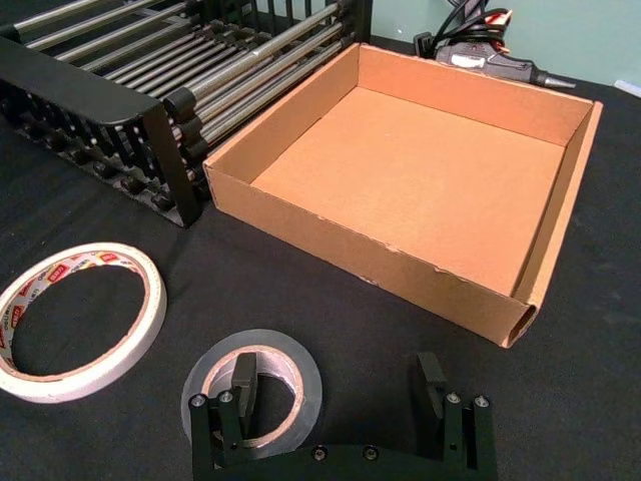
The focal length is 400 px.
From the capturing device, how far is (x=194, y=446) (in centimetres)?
14.1

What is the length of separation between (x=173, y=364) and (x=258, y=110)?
0.596 feet

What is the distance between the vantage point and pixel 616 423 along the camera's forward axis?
17.8cm

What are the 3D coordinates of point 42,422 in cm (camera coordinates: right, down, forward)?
(-13.2, 8.3, 18.4)

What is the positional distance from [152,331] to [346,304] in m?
0.105

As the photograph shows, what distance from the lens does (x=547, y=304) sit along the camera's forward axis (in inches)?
8.65

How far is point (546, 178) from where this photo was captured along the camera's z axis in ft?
0.943

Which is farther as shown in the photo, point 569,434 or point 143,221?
point 143,221

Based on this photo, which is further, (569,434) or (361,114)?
(361,114)

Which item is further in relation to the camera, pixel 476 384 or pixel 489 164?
pixel 489 164

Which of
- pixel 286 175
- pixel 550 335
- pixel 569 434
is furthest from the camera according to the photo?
pixel 286 175

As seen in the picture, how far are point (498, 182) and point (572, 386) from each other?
14.9cm

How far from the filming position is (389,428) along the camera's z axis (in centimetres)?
17.9

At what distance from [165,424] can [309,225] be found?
0.403 feet

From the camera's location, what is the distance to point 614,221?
0.259 m

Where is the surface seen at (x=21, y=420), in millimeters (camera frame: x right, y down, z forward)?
(-143, 82, 185)

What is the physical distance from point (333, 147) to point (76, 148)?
0.199m

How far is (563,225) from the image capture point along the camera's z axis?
204 millimetres

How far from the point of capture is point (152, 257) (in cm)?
24.8

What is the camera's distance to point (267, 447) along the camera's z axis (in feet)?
0.541

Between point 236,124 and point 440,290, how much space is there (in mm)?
174

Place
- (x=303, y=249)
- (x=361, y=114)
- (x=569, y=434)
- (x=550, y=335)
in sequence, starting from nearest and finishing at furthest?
(x=569, y=434)
(x=550, y=335)
(x=303, y=249)
(x=361, y=114)

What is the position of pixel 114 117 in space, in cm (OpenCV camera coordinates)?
(-10.2, -6.3, 19.2)
